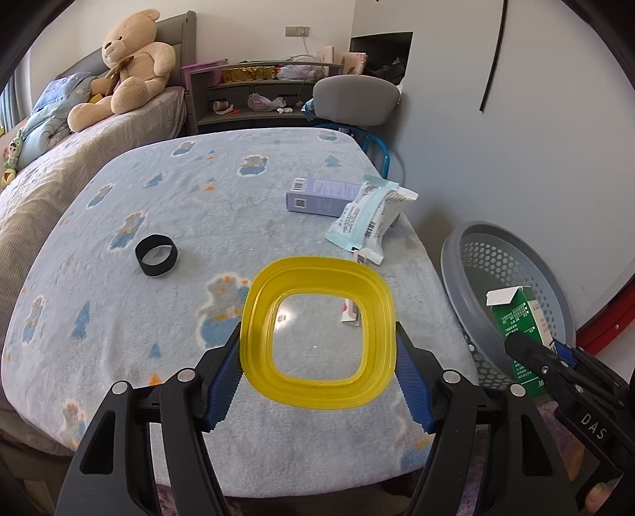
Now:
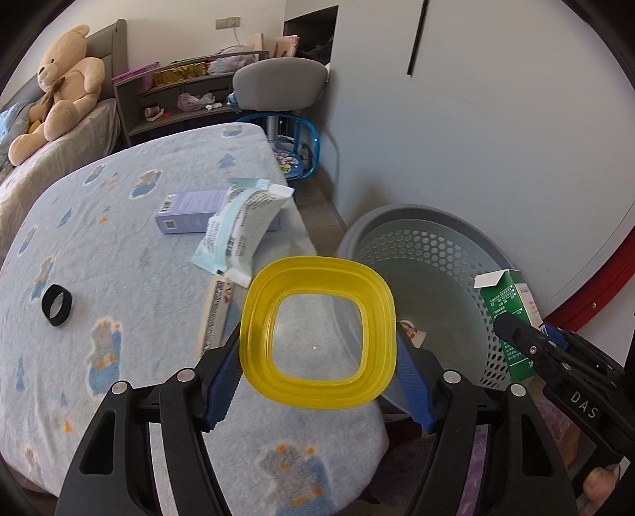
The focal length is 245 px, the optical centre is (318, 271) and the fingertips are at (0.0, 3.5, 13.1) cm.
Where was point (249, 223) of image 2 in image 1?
[385, 213]
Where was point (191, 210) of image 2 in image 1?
[325, 194]
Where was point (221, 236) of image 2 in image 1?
[361, 220]
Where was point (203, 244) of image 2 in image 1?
[338, 224]
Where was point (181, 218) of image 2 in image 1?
[314, 199]
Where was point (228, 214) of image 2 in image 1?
[369, 203]
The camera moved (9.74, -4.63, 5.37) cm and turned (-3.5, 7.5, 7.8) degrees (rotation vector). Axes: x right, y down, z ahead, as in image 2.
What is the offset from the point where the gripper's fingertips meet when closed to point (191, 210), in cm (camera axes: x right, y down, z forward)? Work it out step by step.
In image 1: (325, 194)
Lens distortion: too large to triangulate
Depth by eye ≈ 24.1 cm
Right of the camera ≈ -14.3 cm
Down from the camera ≈ -6.8 cm
From the fingertips = (right, down, depth) - fingertips = (-14.3, -6.8, 24.1) - (0.0, 3.5, 13.1) = (-14.3, -10.3, 11.0) cm
Between the fingers? no
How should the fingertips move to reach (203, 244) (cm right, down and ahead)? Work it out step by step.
In image 1: (338, 224)
Lens distortion: too large to triangulate
Depth by eye ≈ 23.7 cm
Right of the camera ≈ -12.2 cm
Down from the camera ≈ -2.8 cm
From the fingertips = (right, down, depth) - fingertips = (-12.2, -2.8, 23.7) - (0.0, 3.5, 13.1) = (-12.2, -6.3, 10.6) cm
Between the fingers? no
